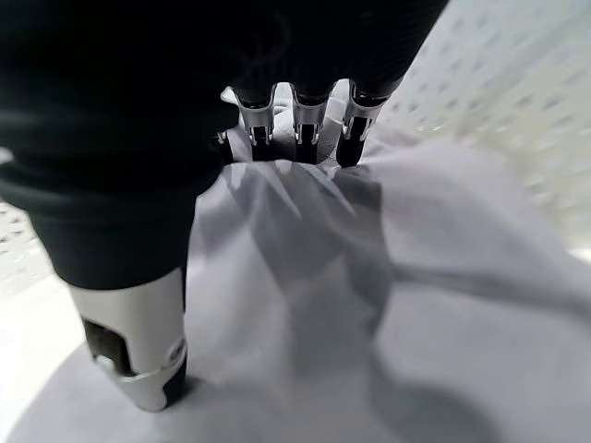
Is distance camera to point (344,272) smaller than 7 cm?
No
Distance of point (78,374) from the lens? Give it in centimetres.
Around 12.5 cm
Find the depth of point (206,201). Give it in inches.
Around 5.6 in
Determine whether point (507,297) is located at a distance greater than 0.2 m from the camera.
No
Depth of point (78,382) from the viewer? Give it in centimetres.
Around 12.1 cm
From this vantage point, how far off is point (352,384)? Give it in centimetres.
Around 10.8 cm
